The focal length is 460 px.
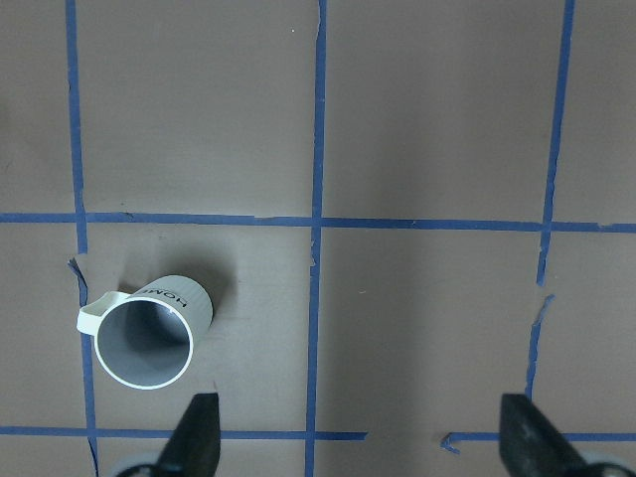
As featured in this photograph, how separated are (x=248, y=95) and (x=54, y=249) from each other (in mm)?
258

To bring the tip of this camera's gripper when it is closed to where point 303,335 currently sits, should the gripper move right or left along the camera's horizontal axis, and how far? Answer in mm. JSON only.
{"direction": "left", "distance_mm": 32}

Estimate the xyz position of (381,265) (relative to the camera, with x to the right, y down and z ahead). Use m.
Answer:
(0.062, 0.030, 0.488)

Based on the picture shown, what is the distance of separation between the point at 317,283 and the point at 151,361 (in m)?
0.18

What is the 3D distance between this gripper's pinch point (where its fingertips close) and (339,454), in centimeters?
40.4

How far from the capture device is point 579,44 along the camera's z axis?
1.508 feet

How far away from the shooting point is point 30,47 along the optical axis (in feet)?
1.47

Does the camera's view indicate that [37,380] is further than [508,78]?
Yes

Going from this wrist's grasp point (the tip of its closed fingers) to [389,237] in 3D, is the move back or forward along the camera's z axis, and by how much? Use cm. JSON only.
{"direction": "forward", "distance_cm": 32.3}

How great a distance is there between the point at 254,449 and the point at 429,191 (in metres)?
0.34

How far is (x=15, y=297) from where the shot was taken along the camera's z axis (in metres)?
0.48

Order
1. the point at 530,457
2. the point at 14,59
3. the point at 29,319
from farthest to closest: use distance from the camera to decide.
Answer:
the point at 29,319 > the point at 14,59 > the point at 530,457

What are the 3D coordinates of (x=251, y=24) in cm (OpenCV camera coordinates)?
(-6.9, -20.9, 45.0)

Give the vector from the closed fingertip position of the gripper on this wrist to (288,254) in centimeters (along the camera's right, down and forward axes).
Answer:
(-4.7, -4.0, 32.4)

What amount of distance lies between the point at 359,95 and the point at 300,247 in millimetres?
166

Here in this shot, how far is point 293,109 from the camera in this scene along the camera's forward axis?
0.46 metres

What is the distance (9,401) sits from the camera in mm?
501

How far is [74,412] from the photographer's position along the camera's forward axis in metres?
0.51

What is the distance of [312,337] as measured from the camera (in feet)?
1.64

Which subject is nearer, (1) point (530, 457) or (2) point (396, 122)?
(1) point (530, 457)

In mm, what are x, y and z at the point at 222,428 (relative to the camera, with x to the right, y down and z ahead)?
(-112, 213, 512)

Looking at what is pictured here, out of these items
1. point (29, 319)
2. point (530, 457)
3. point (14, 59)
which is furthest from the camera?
point (29, 319)

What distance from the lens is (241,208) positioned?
476mm

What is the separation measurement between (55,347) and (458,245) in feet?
1.46

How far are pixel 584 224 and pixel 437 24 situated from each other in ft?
0.85

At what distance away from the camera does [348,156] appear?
0.47 meters
